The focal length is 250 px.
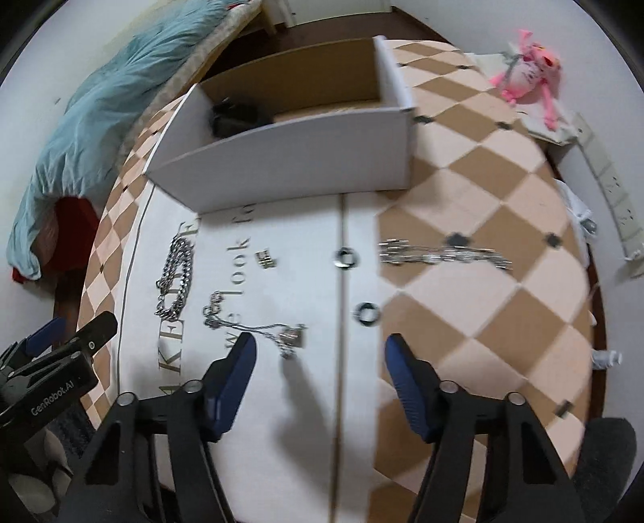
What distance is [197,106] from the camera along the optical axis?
0.172 meters

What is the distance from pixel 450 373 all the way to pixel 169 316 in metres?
0.208

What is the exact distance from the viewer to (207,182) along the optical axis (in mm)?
152

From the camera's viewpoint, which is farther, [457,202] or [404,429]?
[457,202]

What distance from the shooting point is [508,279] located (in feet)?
0.405

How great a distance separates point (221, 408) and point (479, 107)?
0.297 m

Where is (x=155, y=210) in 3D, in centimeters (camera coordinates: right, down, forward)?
(-17.9, -7.0, 22.2)

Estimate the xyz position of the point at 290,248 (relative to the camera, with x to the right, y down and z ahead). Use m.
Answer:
(-0.020, -0.017, 0.166)

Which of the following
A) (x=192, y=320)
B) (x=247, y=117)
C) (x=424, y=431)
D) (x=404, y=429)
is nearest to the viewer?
(x=424, y=431)

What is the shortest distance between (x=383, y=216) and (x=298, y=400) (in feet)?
0.420

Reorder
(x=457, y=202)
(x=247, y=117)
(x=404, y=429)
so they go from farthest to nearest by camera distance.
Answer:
(x=247, y=117), (x=457, y=202), (x=404, y=429)

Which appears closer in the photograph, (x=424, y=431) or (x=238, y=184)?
(x=424, y=431)

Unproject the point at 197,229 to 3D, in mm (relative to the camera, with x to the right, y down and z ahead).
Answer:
(-106, -39, 194)

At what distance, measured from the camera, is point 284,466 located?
0.407ft

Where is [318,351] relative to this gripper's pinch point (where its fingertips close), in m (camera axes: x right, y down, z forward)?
(-0.002, 0.009, 0.013)

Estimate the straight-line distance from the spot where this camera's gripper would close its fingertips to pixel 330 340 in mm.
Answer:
14

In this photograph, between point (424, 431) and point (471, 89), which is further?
point (471, 89)

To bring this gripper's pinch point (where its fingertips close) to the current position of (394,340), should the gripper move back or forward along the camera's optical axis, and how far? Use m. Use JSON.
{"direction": "back", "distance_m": 0.026}

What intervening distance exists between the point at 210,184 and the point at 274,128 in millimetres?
71

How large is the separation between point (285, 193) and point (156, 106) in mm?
565

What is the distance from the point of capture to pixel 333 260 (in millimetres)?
156

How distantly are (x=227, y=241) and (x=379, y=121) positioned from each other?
137 mm

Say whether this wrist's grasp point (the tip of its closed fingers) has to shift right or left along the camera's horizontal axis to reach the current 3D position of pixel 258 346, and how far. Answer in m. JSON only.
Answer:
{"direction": "left", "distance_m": 0.040}

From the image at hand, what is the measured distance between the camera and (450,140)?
161 millimetres

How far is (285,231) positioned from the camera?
171mm

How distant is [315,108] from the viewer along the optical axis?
0.665 feet

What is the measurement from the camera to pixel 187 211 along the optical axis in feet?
0.673
